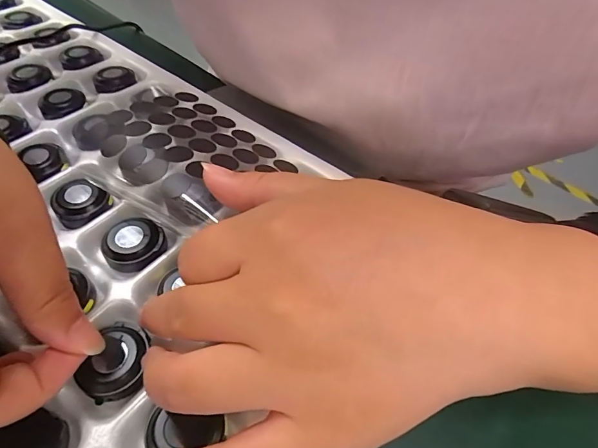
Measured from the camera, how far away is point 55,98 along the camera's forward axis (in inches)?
10.57

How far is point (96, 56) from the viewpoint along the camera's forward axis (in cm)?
31.0

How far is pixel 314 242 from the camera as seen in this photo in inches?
4.41

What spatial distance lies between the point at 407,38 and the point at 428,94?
3.0 centimetres

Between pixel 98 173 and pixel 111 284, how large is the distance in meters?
0.08

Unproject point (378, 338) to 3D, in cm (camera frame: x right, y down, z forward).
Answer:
(2.3, 3.3, 11.1)

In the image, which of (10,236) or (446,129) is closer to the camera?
(10,236)

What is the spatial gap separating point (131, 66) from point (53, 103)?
0.06 metres

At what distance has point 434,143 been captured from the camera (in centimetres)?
23.5

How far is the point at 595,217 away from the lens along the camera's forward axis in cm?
15.6

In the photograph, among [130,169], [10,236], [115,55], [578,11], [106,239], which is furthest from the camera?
[115,55]

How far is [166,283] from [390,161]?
6.37 inches

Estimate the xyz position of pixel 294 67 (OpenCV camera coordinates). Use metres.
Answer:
(-0.002, -0.092, 0.230)

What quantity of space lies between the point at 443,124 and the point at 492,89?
31 millimetres

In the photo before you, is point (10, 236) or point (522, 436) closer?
point (10, 236)

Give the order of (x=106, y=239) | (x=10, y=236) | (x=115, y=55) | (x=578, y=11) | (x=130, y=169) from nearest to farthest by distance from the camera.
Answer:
(x=10, y=236)
(x=578, y=11)
(x=106, y=239)
(x=130, y=169)
(x=115, y=55)

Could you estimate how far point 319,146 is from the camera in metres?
0.29

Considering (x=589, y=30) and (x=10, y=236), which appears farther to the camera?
(x=589, y=30)

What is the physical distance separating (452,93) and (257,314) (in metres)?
0.15

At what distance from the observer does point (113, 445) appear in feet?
0.48

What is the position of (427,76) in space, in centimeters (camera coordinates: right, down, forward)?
(6.5, -7.4, 19.8)

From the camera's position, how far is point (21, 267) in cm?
13.3

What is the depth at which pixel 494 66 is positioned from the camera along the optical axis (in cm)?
18.2
